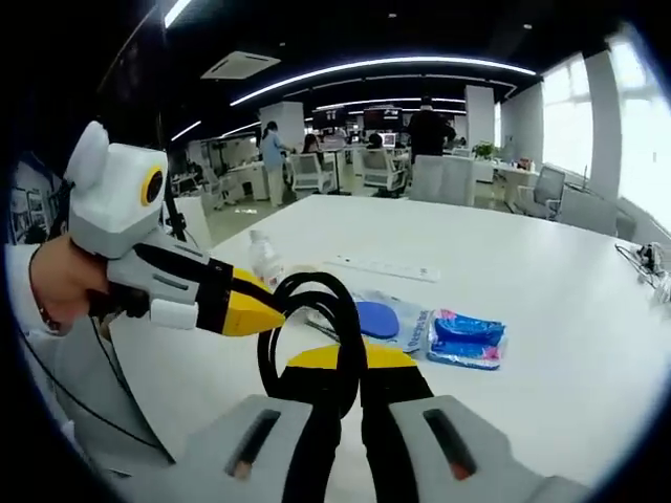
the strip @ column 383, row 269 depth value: 0.53 meters
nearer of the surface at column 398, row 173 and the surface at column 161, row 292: the surface at column 161, row 292
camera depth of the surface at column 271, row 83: 3.63 meters
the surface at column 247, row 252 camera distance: 0.67 meters
